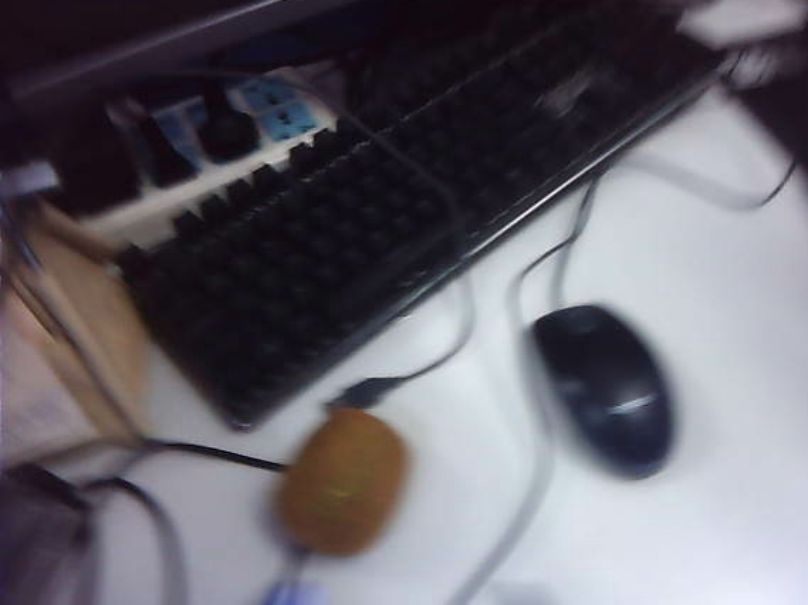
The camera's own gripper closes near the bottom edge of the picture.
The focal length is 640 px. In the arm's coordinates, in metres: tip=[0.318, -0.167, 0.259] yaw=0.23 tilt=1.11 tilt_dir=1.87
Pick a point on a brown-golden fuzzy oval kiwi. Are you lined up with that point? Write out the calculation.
Brown-golden fuzzy oval kiwi: at (342, 482)
Where the gripper would land if lowered vertically: below the image
Gap right in the image ~ -0.072 m
Gap up in the image ~ 0.089 m
Image right, in the arm's axes = (cos(yaw), sin(yaw)) = (cos(0.23), sin(0.23)) = (0.974, 0.228)
Image up, in the arm's axes = (-sin(yaw), cos(yaw)) = (-0.228, 0.974)
Move = gap right * image right + gap up * image up = -0.072 * (0.974, 0.228) + 0.089 * (-0.228, 0.974) = (-0.090, 0.070) m
New position = tip + move = (0.318, -0.167) + (-0.090, 0.070) = (0.228, -0.097) m
Length of the move = sqrt((-0.090)**2 + 0.070**2) = 0.114 m
Lined up (within 0.02 m)? 0.114 >= 0.02, so no
